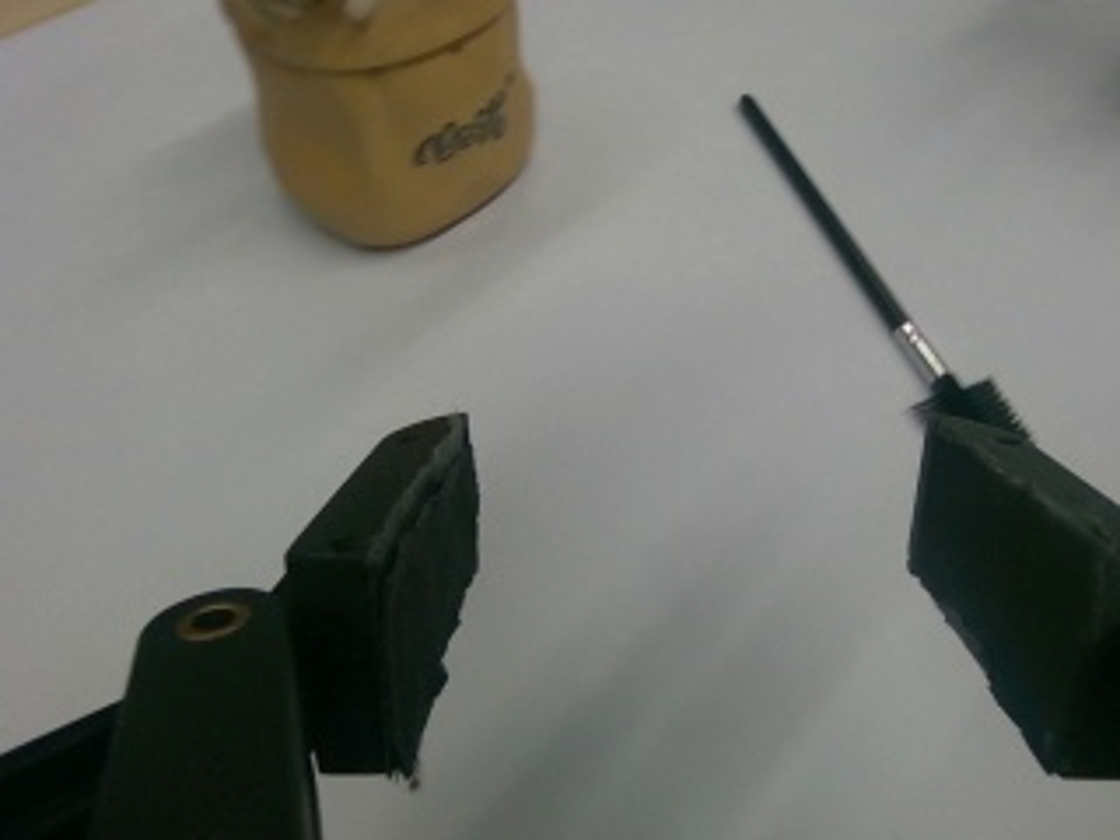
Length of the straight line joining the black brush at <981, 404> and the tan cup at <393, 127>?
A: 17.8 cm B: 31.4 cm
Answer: A
